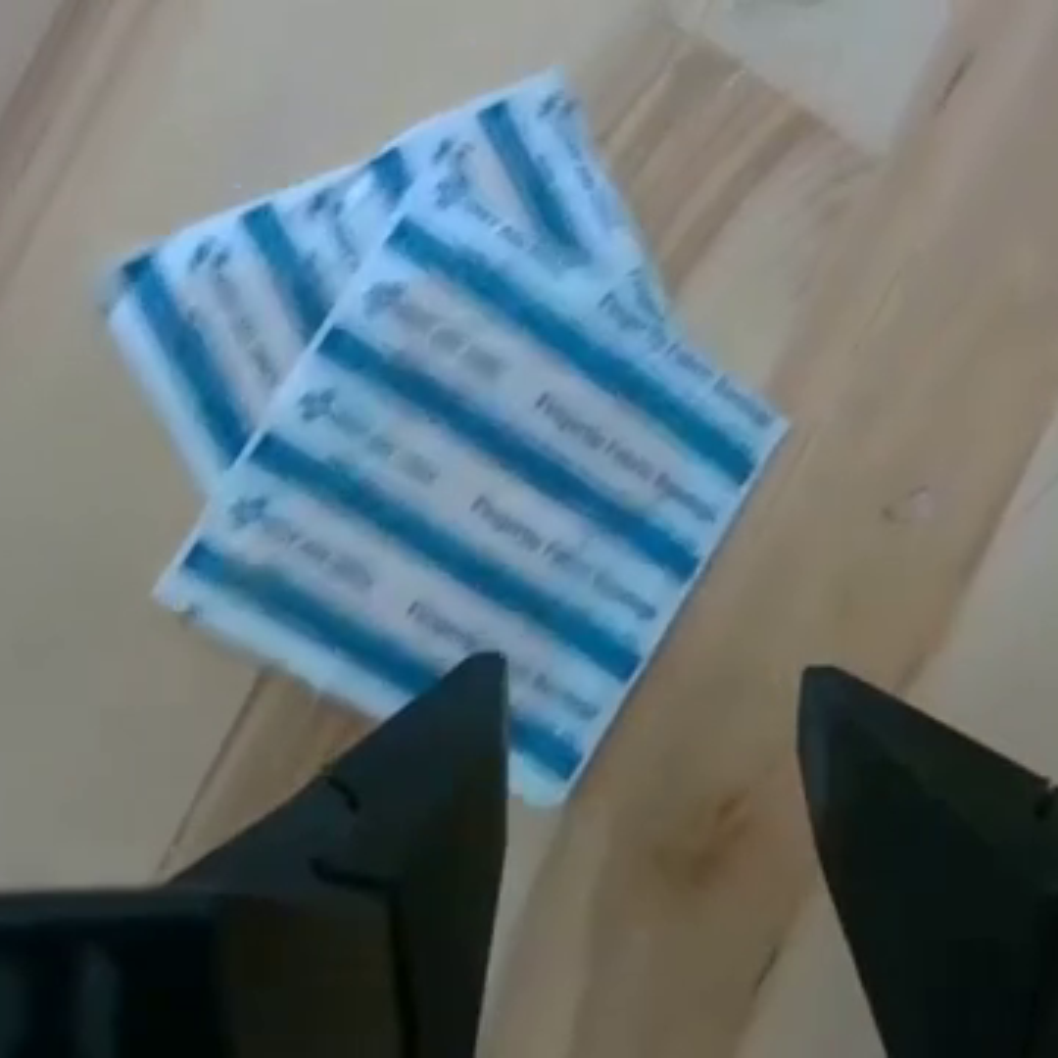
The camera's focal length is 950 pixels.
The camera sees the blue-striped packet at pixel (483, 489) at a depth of 126 millimetres.
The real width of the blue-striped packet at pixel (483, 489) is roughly 60 millimetres.
